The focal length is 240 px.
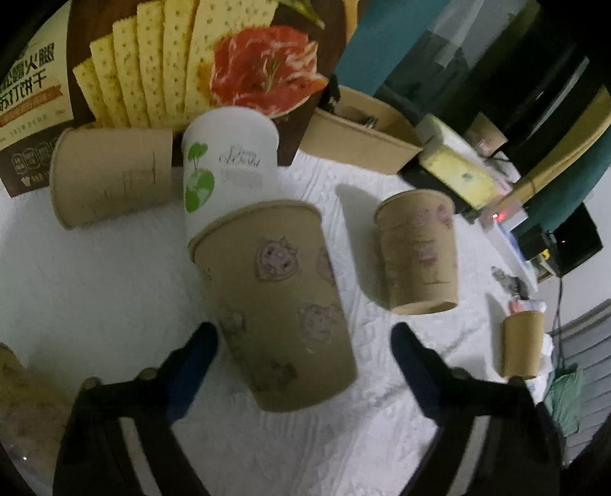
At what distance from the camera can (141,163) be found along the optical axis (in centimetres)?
10.9

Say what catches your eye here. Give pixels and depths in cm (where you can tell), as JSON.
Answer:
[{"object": "cracker box", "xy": [172, 61]}, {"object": "plain brown cup", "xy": [110, 176], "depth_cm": 9.8}, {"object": "white cup", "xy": [229, 160], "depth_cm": 11.7}, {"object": "patterned cup", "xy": [280, 301], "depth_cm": 8.8}, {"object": "white table cover", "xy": [95, 286]}]

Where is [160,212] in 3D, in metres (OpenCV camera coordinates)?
(-0.104, -0.035, 0.148)

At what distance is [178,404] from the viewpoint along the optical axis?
2.63 inches

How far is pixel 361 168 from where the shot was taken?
259mm

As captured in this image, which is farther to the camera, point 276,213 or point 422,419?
point 422,419

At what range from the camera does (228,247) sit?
9.1cm

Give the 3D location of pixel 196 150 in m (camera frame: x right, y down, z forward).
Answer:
(-0.062, -0.065, 0.117)

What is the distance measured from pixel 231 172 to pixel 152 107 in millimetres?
91

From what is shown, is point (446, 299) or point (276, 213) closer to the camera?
point (276, 213)

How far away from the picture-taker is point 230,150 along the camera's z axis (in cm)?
11.8

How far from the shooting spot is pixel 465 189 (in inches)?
9.75

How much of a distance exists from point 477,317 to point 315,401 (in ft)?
0.803

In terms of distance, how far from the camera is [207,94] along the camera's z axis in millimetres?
123

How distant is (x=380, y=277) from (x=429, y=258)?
2.11 inches

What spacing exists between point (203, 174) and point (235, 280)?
0.065m

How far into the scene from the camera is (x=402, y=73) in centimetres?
76.5
